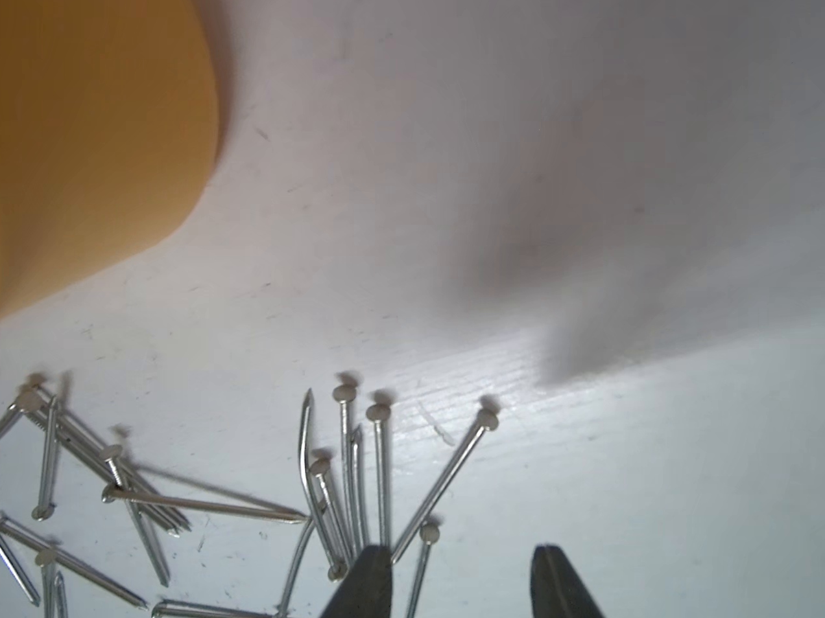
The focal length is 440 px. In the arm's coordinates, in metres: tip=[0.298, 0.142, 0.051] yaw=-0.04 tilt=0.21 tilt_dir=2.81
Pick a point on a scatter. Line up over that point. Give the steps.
Scatter: at (139, 506)
Going straight down, the gripper lands at: (488, 442)
Gap right in the image ≈ -0.134 m
Gap up in the image ≈ -0.045 m
Image right, in the arm's axes = (cos(yaw), sin(yaw)) = (cos(-0.04), sin(-0.04)) = (0.999, -0.040)
Image up, in the arm's axes = (-sin(yaw), cos(yaw)) = (0.040, 0.999)
Move = gap right × image right + gap up × image up = -0.134 × (0.999, -0.040) + (-0.045) × (0.040, 0.999) = (-0.136, -0.040) m
Goal = tip + move = (0.298, 0.142) + (-0.136, -0.040) = (0.162, 0.102) m
Length of the move = √((-0.136)² + (-0.040)²) = 0.142 m
Lined up to begin with (within 0.02 m)? 0.142 ≥ 0.02, so no
